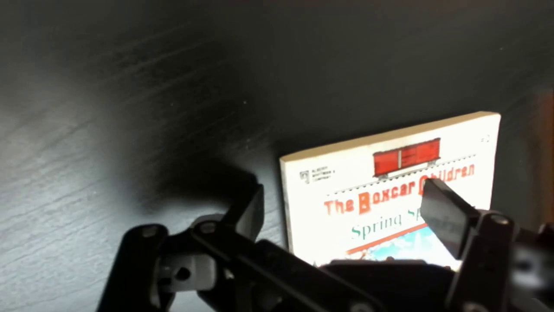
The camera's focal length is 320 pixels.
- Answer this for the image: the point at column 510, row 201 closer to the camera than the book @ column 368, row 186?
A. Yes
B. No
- B
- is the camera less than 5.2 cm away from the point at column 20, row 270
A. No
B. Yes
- A
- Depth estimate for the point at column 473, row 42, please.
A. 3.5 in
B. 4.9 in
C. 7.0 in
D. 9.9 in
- C
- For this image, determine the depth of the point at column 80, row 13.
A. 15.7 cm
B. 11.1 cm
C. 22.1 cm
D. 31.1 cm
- B
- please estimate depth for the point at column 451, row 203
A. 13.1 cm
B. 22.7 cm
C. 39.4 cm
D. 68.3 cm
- A
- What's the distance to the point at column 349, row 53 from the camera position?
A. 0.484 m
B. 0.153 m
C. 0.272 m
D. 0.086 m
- B
